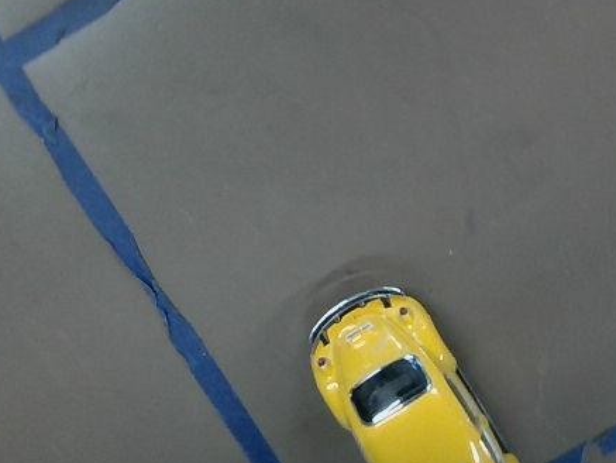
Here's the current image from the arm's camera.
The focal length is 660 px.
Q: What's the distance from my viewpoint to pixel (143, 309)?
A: 24.9 centimeters.
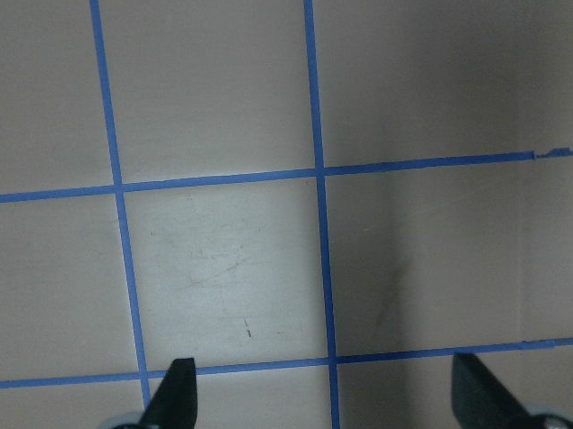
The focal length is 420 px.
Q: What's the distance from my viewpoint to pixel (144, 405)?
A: 53.8 centimeters.
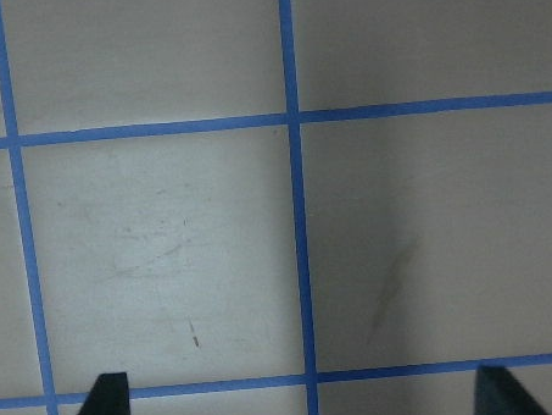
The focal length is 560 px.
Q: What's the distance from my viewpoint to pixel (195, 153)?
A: 48.0 centimeters.
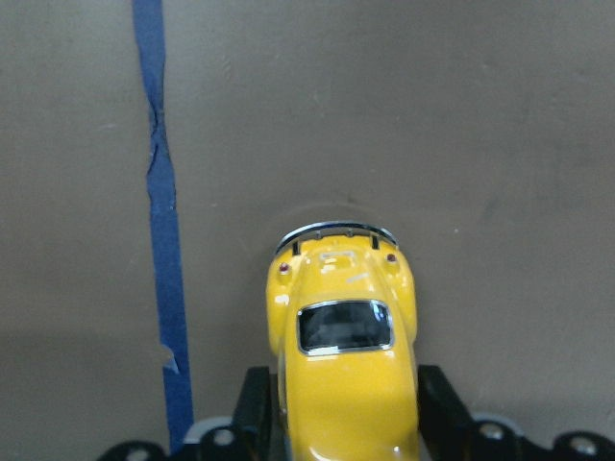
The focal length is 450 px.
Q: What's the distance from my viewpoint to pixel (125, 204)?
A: 15.9 centimeters.
